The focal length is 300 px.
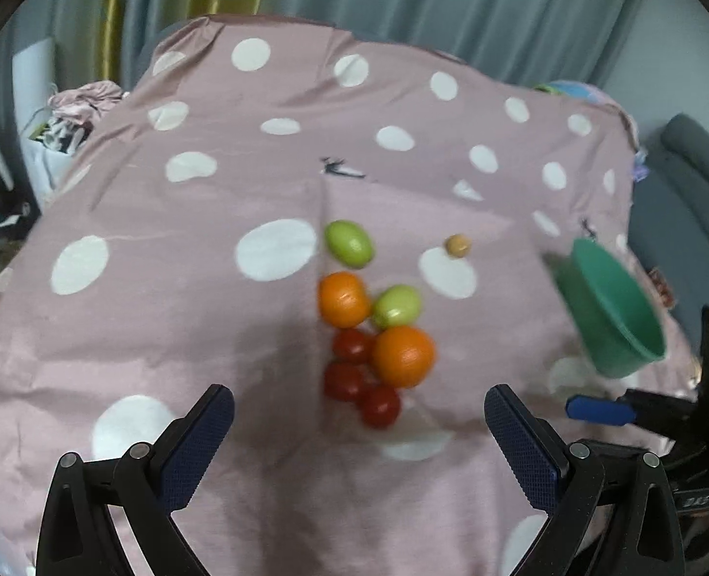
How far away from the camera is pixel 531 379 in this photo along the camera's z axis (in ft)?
0.80

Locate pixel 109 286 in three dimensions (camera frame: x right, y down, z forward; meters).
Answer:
(-0.208, -0.004, 0.191)

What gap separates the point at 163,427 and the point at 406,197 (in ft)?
1.08

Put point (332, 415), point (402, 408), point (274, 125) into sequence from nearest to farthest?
point (332, 415)
point (402, 408)
point (274, 125)

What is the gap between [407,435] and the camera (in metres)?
0.17

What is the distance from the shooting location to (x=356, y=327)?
0.789 ft

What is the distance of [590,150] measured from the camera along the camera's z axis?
0.52m

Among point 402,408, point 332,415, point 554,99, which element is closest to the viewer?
point 332,415

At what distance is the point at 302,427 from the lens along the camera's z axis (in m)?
0.15

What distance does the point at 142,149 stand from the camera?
1.036 feet

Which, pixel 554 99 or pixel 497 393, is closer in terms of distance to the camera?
pixel 497 393

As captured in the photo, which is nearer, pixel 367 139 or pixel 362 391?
pixel 362 391

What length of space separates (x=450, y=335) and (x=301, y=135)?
38.9 cm

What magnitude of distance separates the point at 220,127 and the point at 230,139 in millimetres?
51

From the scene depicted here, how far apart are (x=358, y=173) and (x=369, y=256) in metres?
0.18

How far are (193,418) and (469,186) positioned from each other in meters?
0.51

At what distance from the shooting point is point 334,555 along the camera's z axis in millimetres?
115

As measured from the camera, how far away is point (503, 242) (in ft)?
1.17

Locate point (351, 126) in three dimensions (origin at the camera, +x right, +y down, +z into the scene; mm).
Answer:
(-7, -294, 490)

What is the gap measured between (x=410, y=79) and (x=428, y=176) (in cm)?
24.7

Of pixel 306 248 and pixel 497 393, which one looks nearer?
pixel 497 393

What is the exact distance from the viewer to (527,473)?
0.07m

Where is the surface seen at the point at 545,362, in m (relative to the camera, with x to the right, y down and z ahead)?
(0.194, 0.074, 0.255)
